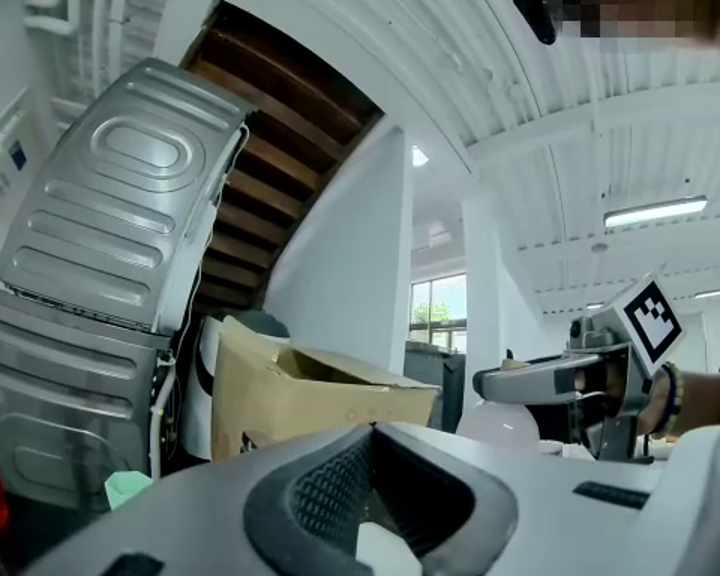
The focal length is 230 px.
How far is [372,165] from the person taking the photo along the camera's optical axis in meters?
1.570

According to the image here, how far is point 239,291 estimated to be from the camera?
2.206m

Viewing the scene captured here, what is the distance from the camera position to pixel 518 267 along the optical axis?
10.700 feet

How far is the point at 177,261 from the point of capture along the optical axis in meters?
0.520

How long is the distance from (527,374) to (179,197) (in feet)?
2.625

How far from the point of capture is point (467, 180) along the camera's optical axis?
173.5 cm

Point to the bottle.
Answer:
(497, 423)

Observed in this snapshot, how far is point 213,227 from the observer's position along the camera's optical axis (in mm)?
1729

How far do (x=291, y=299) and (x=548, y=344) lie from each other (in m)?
6.903

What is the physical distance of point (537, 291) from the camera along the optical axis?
431.7 cm

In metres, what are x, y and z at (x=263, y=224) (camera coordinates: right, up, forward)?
(-0.811, 0.549, 1.824)

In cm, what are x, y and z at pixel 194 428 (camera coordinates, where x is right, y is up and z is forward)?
(-87.6, -70.5, 89.0)

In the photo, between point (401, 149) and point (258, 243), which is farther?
point (258, 243)

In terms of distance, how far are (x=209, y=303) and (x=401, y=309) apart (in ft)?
6.605

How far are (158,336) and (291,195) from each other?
5.224 ft

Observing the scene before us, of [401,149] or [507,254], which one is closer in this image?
[401,149]

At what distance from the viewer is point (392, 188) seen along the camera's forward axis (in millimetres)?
1298

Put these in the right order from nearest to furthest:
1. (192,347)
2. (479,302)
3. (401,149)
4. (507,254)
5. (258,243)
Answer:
(192,347), (401,149), (479,302), (258,243), (507,254)
